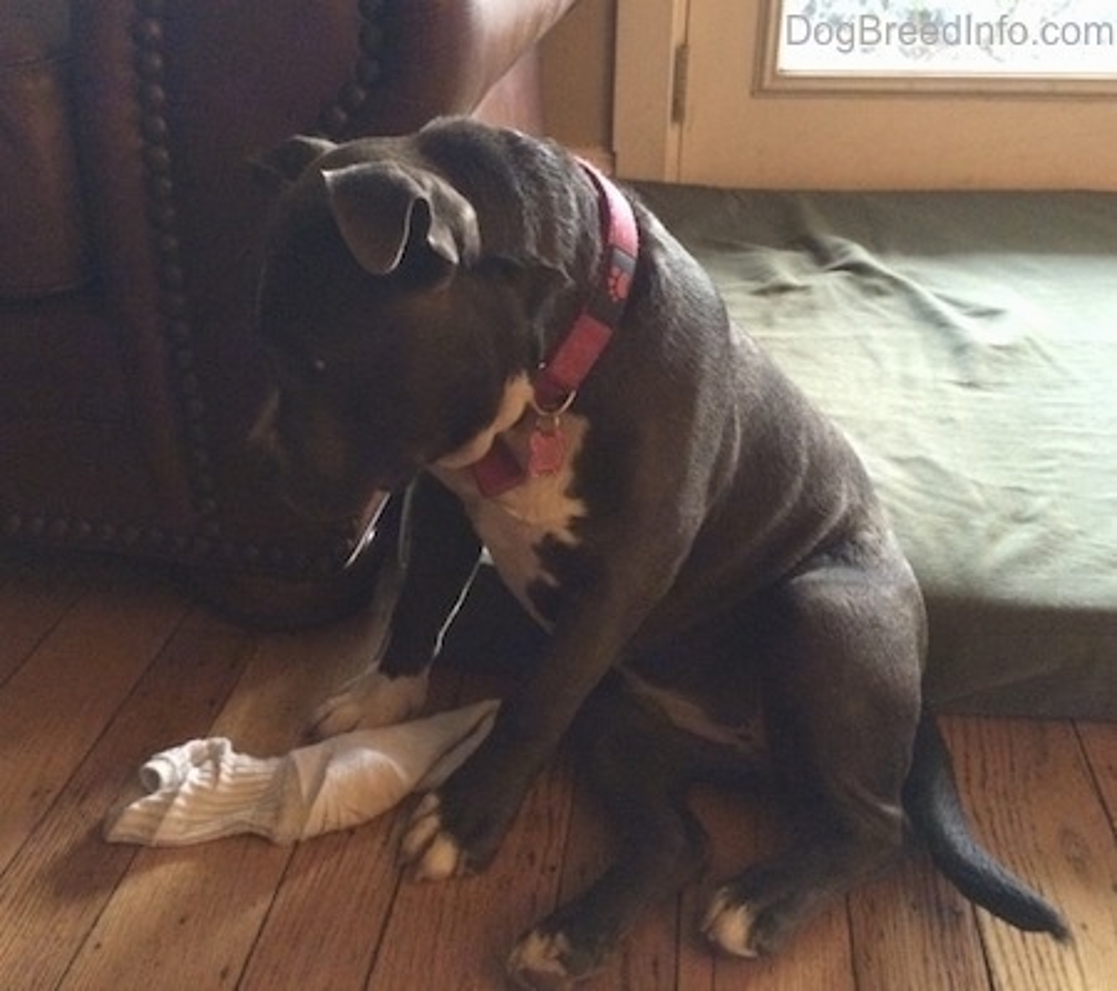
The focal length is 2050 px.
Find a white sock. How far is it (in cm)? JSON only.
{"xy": [294, 781], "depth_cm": 104.1}
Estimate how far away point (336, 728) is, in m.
1.092
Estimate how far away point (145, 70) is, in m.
1.016
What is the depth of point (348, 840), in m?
1.037
